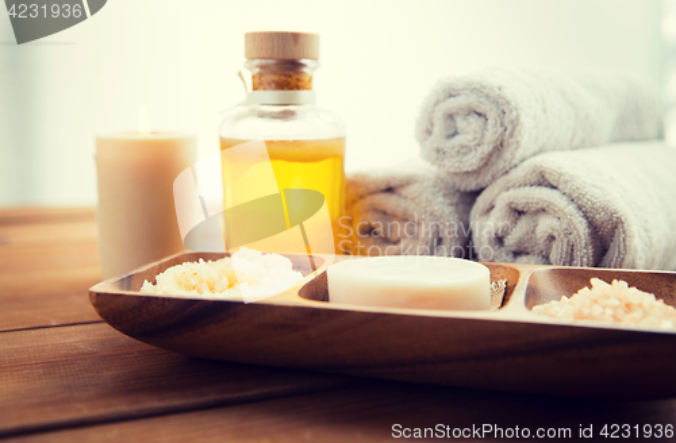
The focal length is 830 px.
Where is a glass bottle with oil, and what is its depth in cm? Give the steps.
Location: (287, 122)
Endpoints: (262, 33), (325, 251)
Apparent size = sqrt((325 - 262)**2 + (251 - 33)**2) = 227 px
True size ~ 17.7 cm
Depth = focal length * true size / apparent size = 830 * 17.7 / 227 = 64.7 cm
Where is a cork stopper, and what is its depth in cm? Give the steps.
Location: (281, 45)
Endpoints: (245, 45), (318, 46)
Apparent size = sqrt((318 - 245)**2 + (46 - 45)**2) = 73 px
True size ~ 5.5 cm
Depth = focal length * true size / apparent size = 830 * 5.5 / 73 = 62.5 cm
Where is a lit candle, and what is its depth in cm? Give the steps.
Location: (138, 196)
Endpoints: (126, 272), (146, 114)
Apparent size = sqrt((146 - 126)**2 + (272 - 114)**2) = 159 px
True size ~ 12.5 cm
Depth = focal length * true size / apparent size = 830 * 12.5 / 159 = 65.3 cm
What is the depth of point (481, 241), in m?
0.643
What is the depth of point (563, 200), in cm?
59.7
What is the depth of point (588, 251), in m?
0.589
